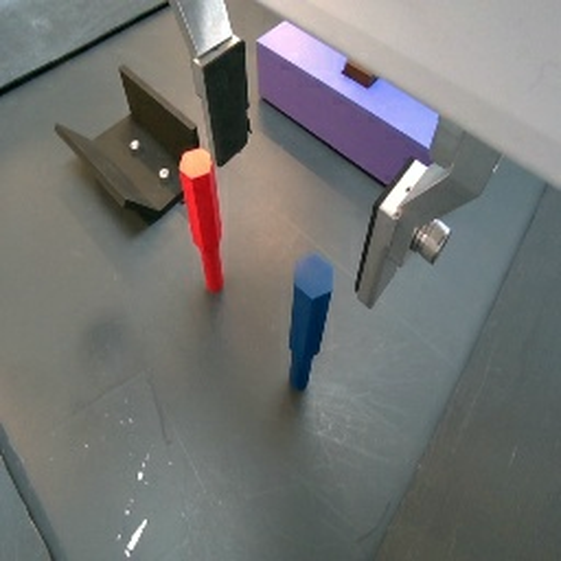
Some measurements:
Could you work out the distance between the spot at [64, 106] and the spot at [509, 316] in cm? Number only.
49.6

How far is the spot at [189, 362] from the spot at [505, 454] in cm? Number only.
21.4

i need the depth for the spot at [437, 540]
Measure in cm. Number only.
18.9

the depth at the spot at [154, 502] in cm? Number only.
22.2

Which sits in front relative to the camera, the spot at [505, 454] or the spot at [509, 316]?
spot at [505, 454]

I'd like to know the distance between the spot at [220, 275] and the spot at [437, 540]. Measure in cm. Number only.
20.2

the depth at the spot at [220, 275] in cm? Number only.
28.7

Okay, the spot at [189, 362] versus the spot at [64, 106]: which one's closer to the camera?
spot at [189, 362]

